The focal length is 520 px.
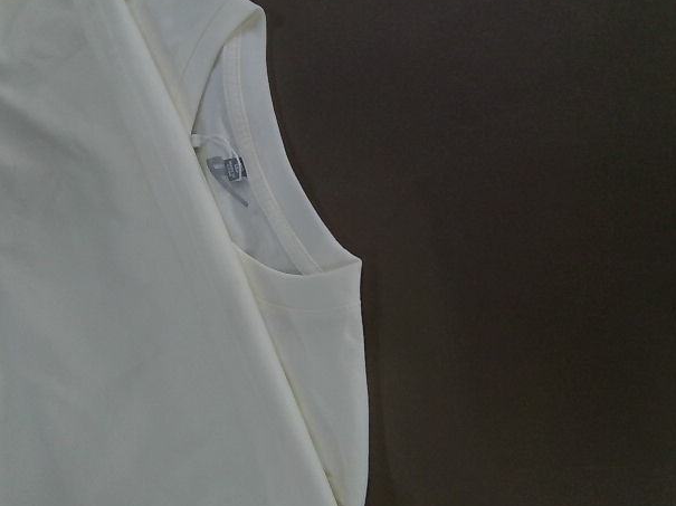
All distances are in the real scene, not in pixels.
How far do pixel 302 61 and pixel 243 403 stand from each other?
0.680 ft

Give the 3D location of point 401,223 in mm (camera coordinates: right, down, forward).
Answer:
(35, -16, 283)

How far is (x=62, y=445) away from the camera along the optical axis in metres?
0.358

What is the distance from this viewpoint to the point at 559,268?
9.99 inches

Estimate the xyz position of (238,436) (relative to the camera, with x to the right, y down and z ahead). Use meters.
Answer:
(-0.060, 0.110, 0.312)

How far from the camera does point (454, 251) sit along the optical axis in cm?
27.2

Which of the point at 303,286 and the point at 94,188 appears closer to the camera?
the point at 303,286

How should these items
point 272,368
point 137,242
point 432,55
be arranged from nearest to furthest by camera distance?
point 432,55 → point 272,368 → point 137,242

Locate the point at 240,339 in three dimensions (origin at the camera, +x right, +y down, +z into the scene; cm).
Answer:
(-5.9, 5.2, 31.3)

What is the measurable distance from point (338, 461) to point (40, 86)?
332mm

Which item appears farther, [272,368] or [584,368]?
[272,368]

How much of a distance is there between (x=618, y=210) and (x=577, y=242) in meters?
0.024

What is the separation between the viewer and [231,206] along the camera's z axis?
1.045 ft

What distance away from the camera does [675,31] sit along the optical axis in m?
0.238

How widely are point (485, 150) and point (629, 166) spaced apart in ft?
0.221

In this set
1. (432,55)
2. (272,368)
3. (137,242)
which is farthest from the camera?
(137,242)

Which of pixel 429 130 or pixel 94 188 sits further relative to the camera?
pixel 94 188

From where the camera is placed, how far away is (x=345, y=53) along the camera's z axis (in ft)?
0.972

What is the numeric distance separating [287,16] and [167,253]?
0.165 metres

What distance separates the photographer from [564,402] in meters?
0.251

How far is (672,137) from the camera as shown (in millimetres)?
238

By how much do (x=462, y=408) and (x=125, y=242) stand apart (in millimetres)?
237

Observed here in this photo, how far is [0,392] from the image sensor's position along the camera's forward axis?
372mm
